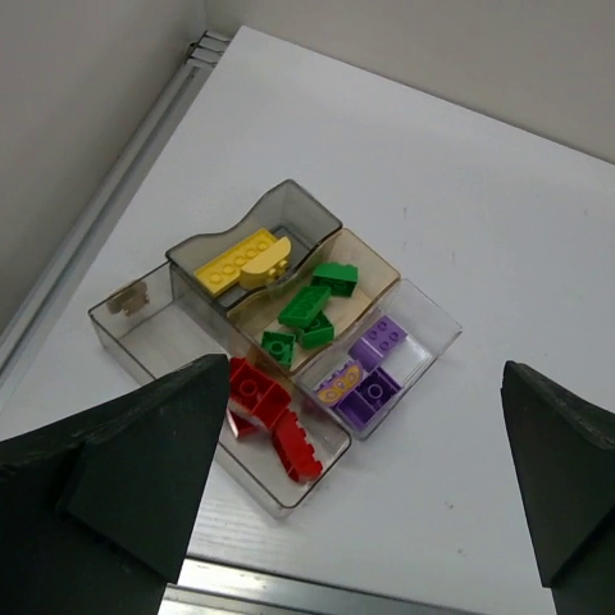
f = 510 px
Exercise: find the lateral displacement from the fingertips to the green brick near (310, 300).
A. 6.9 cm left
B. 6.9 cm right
A
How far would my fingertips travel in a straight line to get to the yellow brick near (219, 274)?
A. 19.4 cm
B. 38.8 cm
B
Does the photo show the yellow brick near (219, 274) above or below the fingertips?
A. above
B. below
A
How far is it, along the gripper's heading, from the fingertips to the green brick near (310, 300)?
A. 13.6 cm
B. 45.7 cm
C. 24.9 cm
C
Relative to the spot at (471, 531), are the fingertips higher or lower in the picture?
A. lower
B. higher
B
